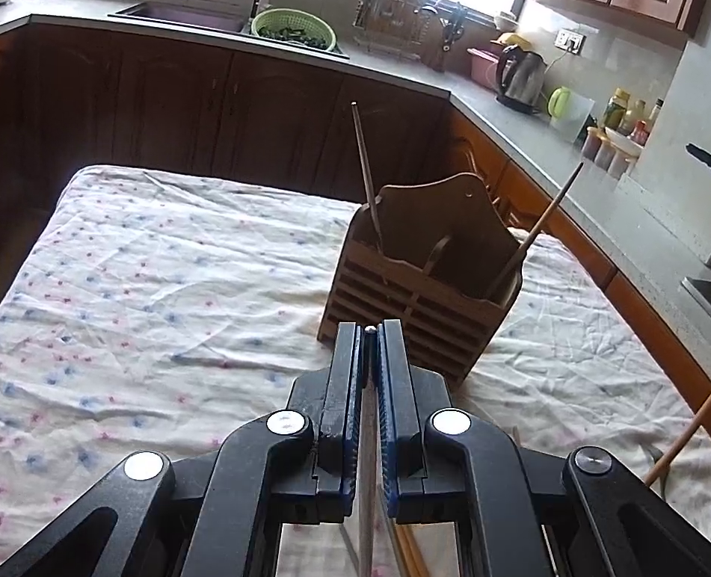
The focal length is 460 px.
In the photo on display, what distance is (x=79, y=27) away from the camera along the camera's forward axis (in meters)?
1.038

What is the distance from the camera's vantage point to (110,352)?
0.345m

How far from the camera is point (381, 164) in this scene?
1520 mm

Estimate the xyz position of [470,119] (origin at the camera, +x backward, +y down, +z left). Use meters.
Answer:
(-1.254, -0.488, -0.338)

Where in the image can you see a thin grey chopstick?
(364, 534)

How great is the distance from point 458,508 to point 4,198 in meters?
1.682

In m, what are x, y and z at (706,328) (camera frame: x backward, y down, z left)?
(-0.562, 0.085, -0.536)

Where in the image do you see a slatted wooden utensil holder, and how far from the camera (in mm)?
(424, 302), 377 mm

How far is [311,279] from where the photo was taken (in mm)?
504

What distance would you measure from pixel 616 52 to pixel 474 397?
152.8 cm

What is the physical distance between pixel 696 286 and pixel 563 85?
4.154 feet

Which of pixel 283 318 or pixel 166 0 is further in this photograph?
pixel 166 0

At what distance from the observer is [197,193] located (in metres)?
0.568

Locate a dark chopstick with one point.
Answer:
(365, 167)

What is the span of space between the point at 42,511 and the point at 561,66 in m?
2.027

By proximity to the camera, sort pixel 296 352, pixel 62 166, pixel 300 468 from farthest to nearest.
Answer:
pixel 62 166 > pixel 296 352 > pixel 300 468

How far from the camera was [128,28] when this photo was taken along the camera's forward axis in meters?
1.081

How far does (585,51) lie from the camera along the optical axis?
4.814 ft

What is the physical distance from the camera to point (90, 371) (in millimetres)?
324

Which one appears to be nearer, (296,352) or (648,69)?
(296,352)
